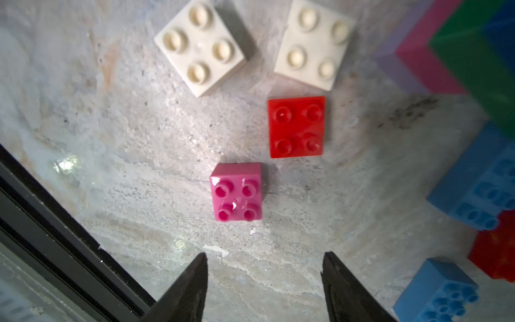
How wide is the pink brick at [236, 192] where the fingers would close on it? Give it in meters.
0.031 meters
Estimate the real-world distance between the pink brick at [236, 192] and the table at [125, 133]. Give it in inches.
3.3 inches
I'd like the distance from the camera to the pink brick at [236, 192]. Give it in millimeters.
114 millimeters
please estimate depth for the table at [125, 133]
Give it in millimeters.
119 millimeters
